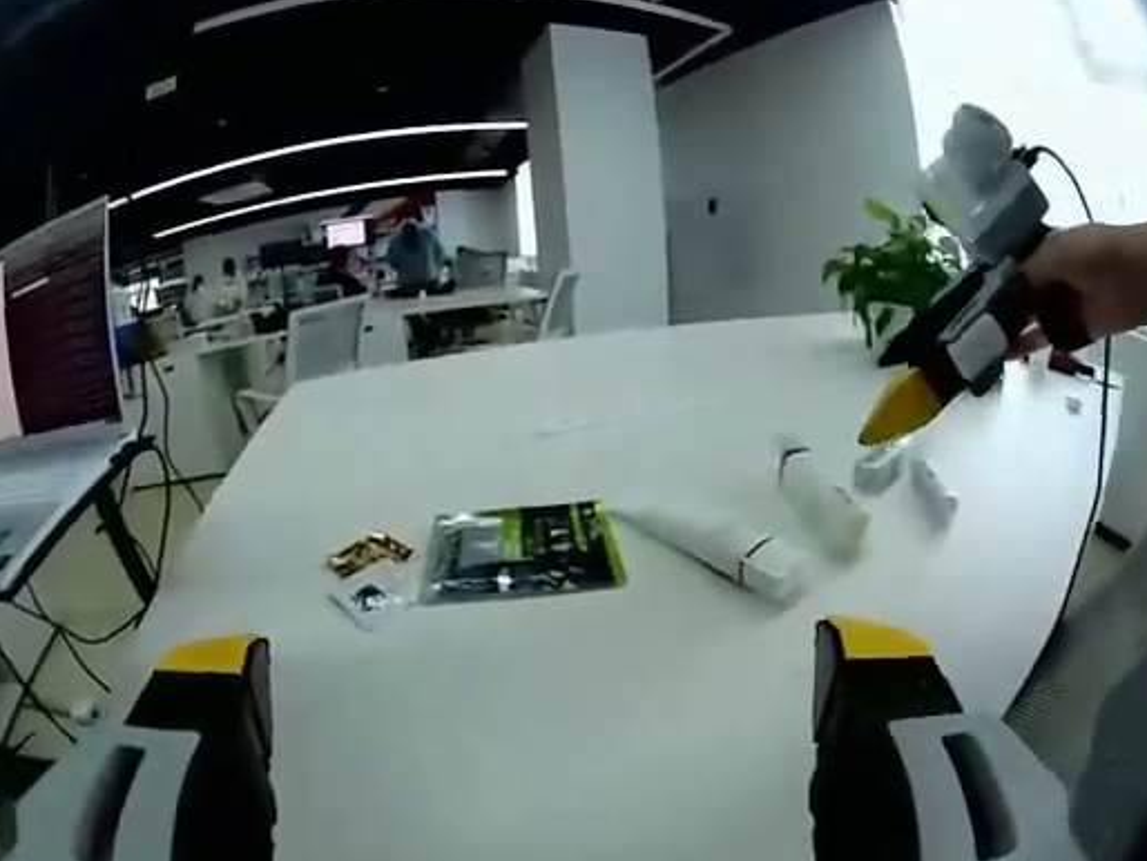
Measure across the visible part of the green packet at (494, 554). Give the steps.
True span ≈ 15.5 cm
Opposite edges: (430, 561), (614, 543)
Apparent span = √((614 − 430)² + (561 − 543)²) = 185 px
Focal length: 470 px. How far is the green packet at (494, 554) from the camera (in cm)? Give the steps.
Depth = focal length × true span / apparent span = 470 × 15.5 / 185 = 39.4 cm
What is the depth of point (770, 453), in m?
0.507
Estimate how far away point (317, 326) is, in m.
1.621
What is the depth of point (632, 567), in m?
0.354
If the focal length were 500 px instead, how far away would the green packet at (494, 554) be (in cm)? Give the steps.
Depth = focal length × true span / apparent span = 500 × 15.5 / 185 = 41.9 cm
